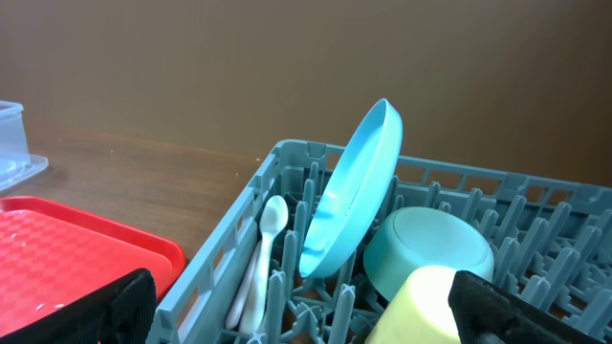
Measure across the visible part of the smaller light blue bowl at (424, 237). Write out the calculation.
True span ≈ 11.2 cm
Edges: (364, 261), (483, 237)
Apparent span = √((483 - 364)² + (261 - 237)²) = 121 px
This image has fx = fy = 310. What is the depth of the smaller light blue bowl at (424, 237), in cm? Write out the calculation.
Distance = focal length · true span / apparent span = 310 · 11.2 / 121 = 28.7 cm
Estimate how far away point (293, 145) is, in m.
0.46
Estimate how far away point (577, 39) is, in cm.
48.0
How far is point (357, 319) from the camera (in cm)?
29.0
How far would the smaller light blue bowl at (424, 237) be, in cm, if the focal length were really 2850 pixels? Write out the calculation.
Distance = focal length · true span / apparent span = 2850 · 11.2 / 121 = 263.8 cm
